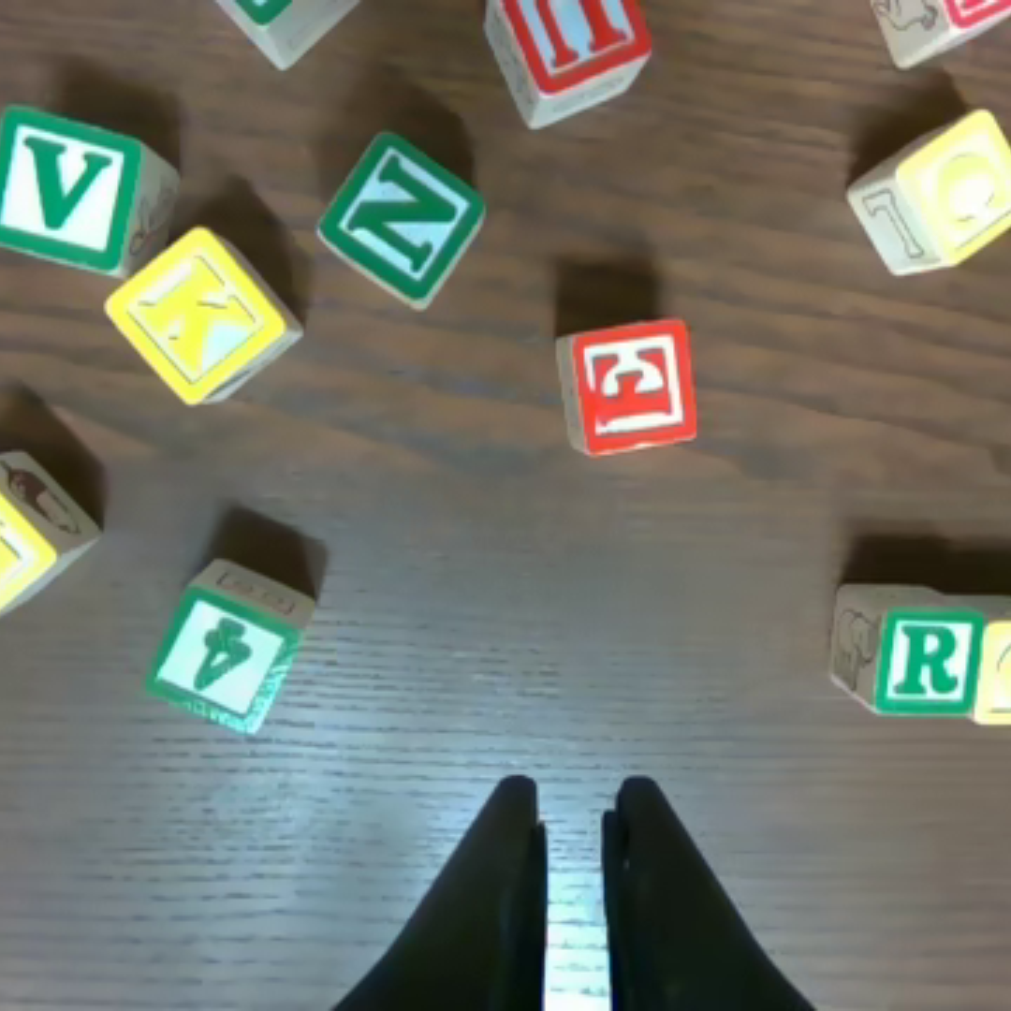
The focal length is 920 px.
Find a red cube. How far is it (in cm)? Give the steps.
Location: (627, 386)
Edges: (620, 326), (640, 448)
Size in pixels = sqrt((640 - 620)**2 + (448 - 326)**2) = 124 px
Real size ~ 3.0 cm
Distance = focal length * real size / size in pixels = 920 * 3.0 / 124 = 22.3 cm
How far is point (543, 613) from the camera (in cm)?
26.3
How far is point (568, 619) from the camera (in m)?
0.264
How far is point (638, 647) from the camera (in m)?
0.269
